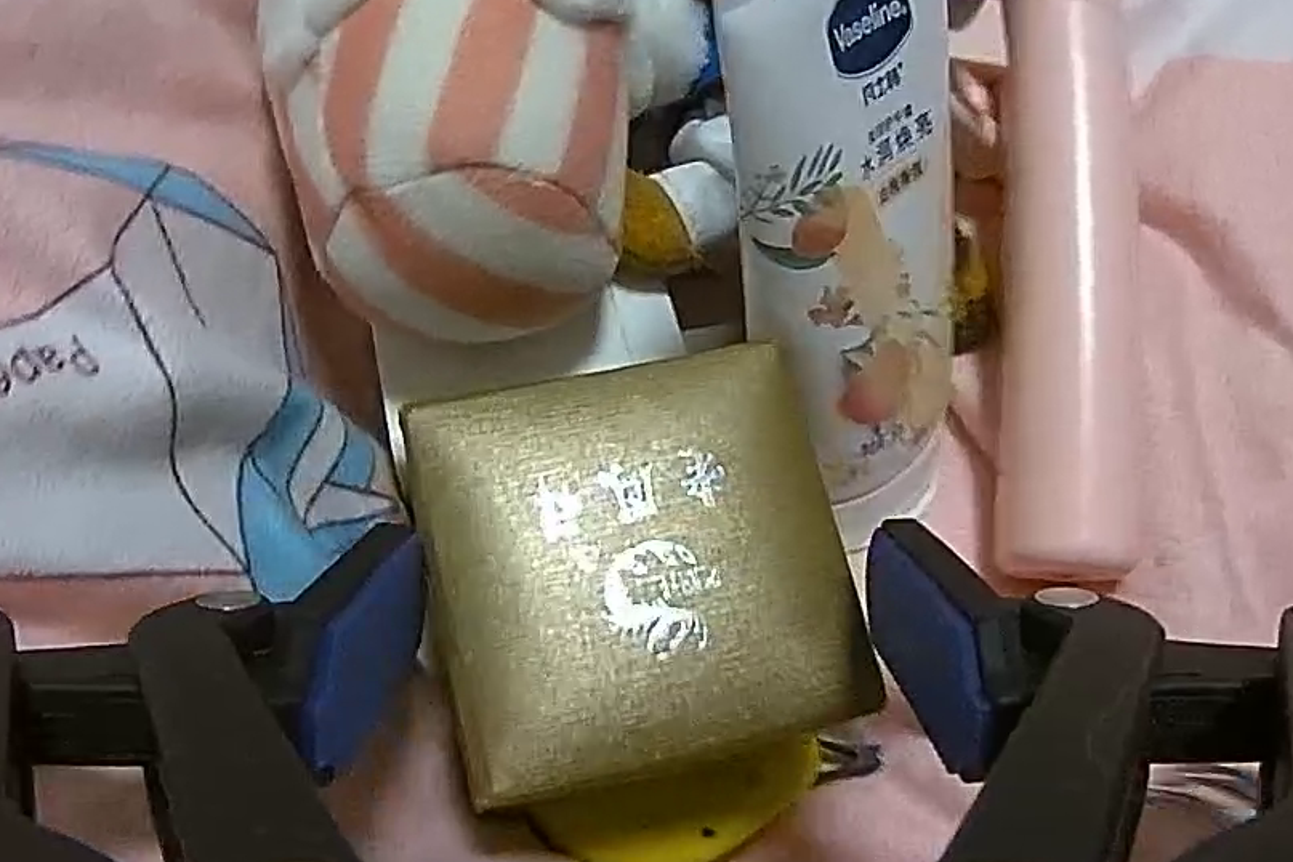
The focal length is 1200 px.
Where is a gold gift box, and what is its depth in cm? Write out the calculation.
Pixel: (641, 590)
Endpoints: (577, 375), (684, 780)
Apparent span = sqrt((684 - 577)^2 + (780 - 375)^2) = 419 px
True span ≈ 5.5 cm
Depth = focal length * true span / apparent span = 1200 * 5.5 / 419 = 15.8 cm
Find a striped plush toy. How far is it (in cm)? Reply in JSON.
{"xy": [473, 93], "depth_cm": 17.4}
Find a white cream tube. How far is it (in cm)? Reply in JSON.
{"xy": [849, 189], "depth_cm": 18.3}
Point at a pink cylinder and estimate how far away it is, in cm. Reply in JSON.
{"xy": [1066, 237], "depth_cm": 22.0}
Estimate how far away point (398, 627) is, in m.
0.130
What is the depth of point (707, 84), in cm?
22.1
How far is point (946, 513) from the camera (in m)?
0.215
